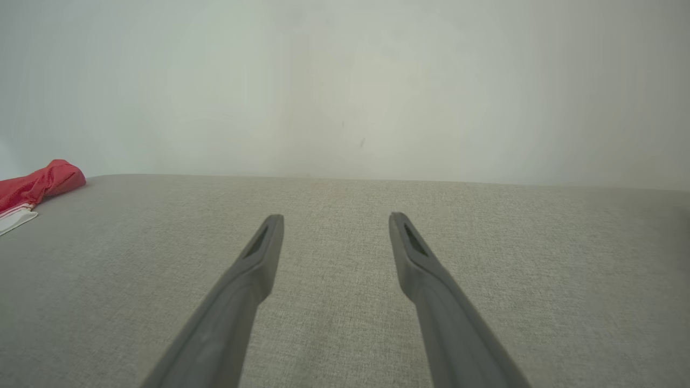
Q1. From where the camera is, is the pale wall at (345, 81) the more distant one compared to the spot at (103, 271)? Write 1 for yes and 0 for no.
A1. 1

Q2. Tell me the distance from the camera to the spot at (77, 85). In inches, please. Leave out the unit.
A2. 22.7

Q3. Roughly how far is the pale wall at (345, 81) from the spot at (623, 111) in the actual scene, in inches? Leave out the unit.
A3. 16.4

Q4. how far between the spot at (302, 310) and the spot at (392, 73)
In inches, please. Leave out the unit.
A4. 15.3

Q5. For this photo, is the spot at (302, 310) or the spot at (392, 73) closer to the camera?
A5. spot at (302, 310)

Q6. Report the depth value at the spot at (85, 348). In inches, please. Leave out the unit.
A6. 6.5

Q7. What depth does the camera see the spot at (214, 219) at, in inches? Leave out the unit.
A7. 11.2

